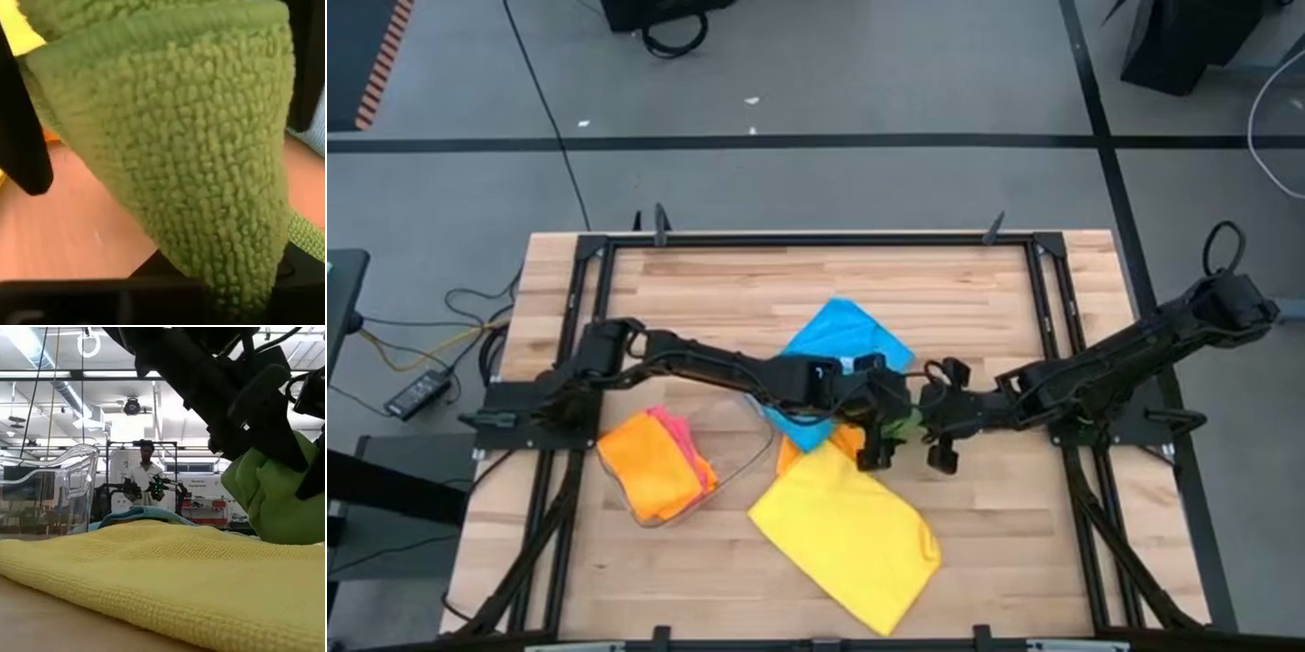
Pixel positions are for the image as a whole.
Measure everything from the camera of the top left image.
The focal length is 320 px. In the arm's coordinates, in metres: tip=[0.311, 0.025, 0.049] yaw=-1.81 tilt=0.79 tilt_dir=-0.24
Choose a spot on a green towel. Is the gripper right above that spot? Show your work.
Green towel: pixel (218, 244)
Spot straight below the gripper: (225, 211)
Error right in the picture ≈ -0.006 m
Error up in the picture ≈ -0.019 m
Picture right, in the arm's axes = (cos(yaw), sin(yaw)) = (cos(-1.81), sin(-1.81)) = (-0.237, -0.972)
Picture up, in the arm's axes = (-sin(yaw), cos(yaw)) = (0.972, -0.237)
Move = error right × picture right + error up × picture up = -0.006 × (-0.237, -0.972) + (-0.019) × (0.972, -0.237) = (-0.017, 0.010) m
Goal = tip + move = (0.311, 0.025) + (-0.017, 0.010) = (0.294, 0.035) m
Distance to move = √((-0.017)² + 0.010²) = 0.01972 m
Lined up (within 0.02 m)? 0.01972 < 0.02, so yes
